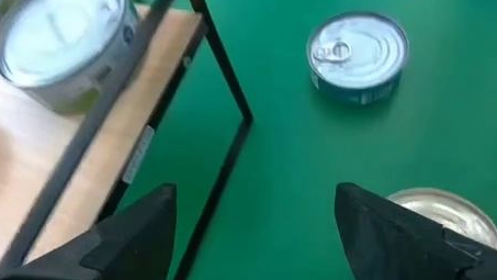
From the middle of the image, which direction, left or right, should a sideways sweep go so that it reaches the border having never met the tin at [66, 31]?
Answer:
right
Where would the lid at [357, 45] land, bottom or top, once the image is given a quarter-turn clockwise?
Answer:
bottom
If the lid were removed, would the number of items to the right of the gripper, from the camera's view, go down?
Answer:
yes
